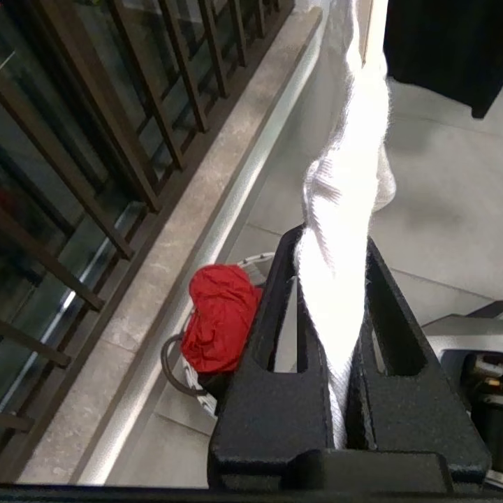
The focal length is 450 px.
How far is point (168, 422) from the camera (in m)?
1.112
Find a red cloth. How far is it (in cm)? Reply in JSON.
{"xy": [226, 297], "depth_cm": 86.5}
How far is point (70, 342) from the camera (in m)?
0.898
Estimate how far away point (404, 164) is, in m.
1.481
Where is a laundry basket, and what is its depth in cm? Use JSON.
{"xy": [251, 267], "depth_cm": 97.5}
